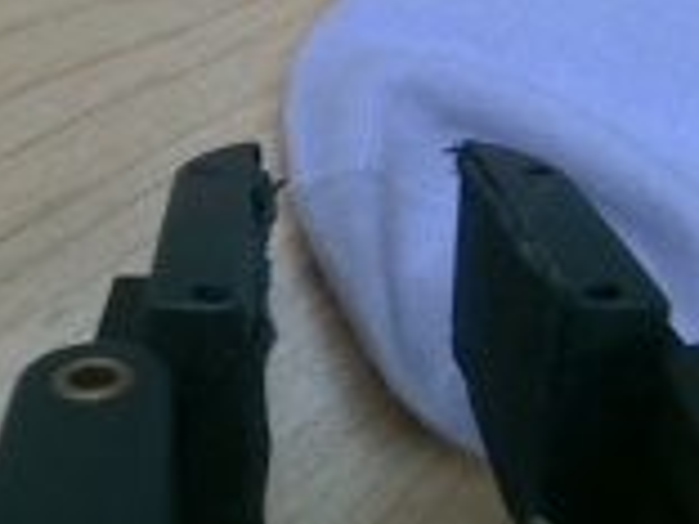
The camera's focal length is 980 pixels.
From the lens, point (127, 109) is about 5in away.
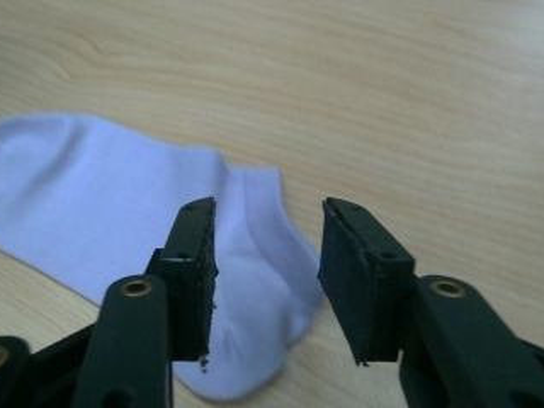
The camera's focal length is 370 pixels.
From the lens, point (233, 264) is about 6in away.
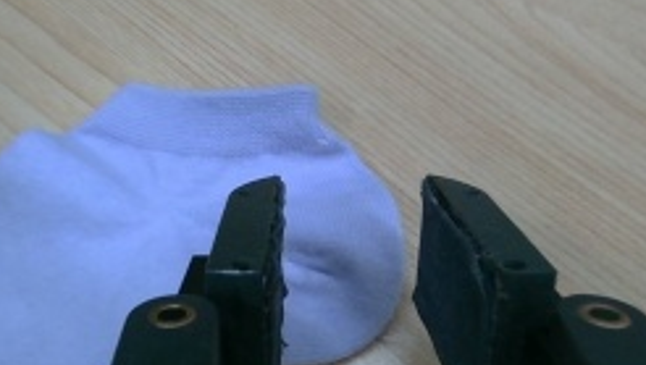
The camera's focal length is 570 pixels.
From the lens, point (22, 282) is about 5in away.
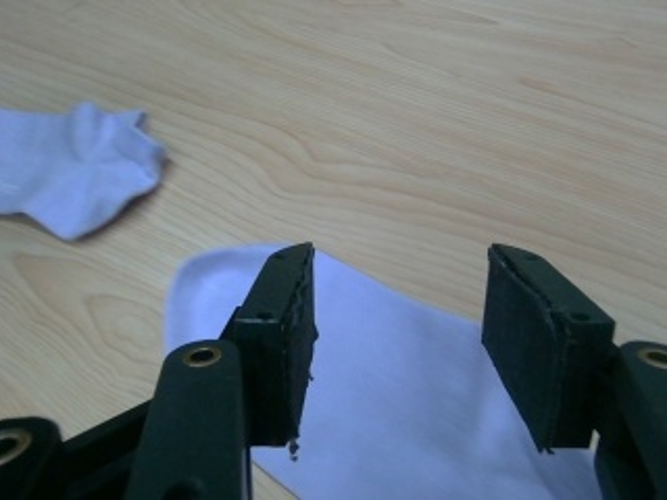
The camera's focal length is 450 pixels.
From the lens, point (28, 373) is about 8in away.
